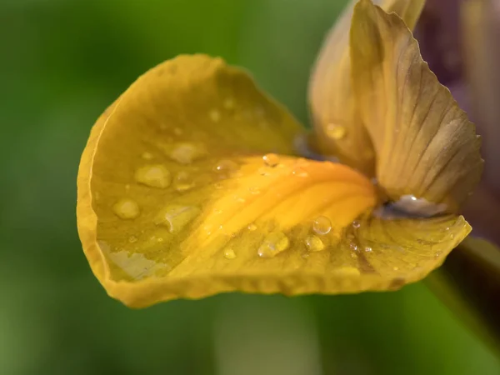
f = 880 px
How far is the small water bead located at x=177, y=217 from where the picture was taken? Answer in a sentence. I'd say 8.7 centimetres.
